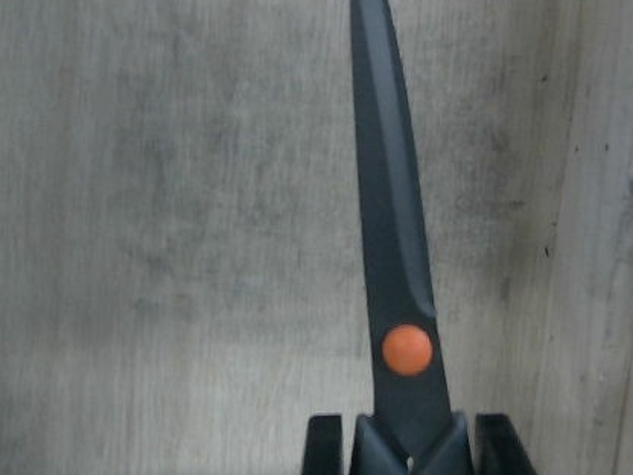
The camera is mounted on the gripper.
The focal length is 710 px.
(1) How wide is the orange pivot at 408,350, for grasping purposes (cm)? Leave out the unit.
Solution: 1.0
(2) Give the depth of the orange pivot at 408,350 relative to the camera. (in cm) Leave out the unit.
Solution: 14.2
